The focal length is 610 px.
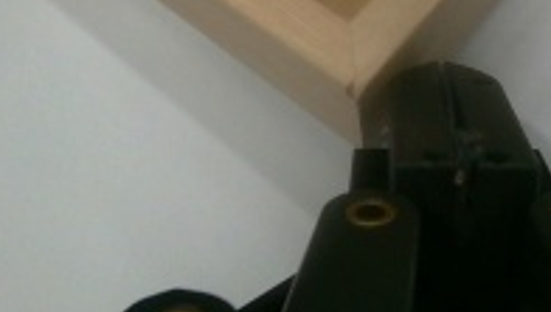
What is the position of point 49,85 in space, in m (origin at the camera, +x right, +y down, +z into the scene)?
(-0.046, -0.015, 0.134)

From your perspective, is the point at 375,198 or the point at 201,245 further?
the point at 201,245

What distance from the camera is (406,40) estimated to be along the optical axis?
90 mm

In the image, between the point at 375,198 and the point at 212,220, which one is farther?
the point at 212,220

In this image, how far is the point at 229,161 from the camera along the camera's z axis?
121 mm

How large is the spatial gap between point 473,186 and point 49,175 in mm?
87

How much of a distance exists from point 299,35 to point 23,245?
0.066 meters

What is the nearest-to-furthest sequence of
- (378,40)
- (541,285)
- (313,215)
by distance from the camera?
(541,285), (378,40), (313,215)

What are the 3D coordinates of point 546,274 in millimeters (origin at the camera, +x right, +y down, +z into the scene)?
(29, 13, 62)

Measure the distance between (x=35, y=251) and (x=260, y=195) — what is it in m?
0.041

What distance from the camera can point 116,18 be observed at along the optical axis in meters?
0.138

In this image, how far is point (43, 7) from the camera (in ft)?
0.468

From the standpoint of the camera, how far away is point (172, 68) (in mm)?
131

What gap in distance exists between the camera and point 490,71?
0.386 ft

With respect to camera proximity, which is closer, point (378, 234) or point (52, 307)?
point (378, 234)

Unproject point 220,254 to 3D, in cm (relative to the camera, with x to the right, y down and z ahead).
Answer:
(-0.9, 1.7, 11.5)

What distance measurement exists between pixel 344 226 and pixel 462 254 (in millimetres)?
16

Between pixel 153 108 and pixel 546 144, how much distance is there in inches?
3.06

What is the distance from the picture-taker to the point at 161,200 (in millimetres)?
120

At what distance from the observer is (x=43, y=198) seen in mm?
125

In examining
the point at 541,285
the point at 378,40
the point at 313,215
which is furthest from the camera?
the point at 313,215

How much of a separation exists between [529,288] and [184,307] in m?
0.039

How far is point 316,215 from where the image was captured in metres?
0.114
